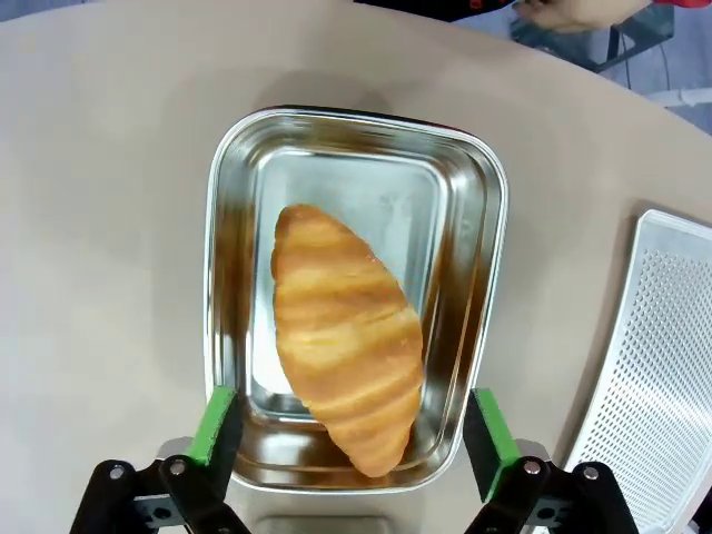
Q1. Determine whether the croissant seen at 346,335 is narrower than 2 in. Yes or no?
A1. No

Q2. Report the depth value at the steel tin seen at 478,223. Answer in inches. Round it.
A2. 7 in

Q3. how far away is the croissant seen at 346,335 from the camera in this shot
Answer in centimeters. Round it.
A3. 18 cm

